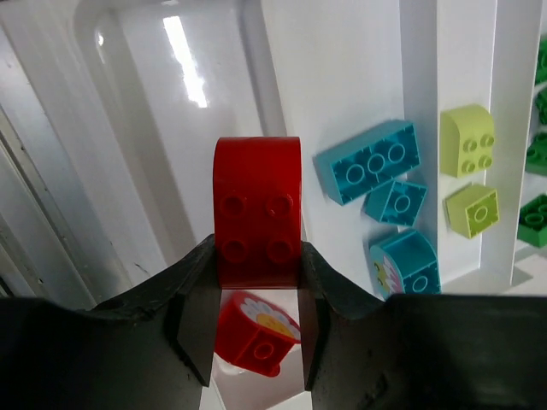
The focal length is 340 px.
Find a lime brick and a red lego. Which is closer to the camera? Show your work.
Lime brick: pixel (472, 208), depth ≈ 26.0 cm
Red lego: pixel (257, 171), depth ≈ 11.8 cm
Comparison: 11.8 < 26.0
Closer to the camera: red lego
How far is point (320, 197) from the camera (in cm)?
23.6
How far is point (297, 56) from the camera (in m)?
0.20
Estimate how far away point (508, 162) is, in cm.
26.1
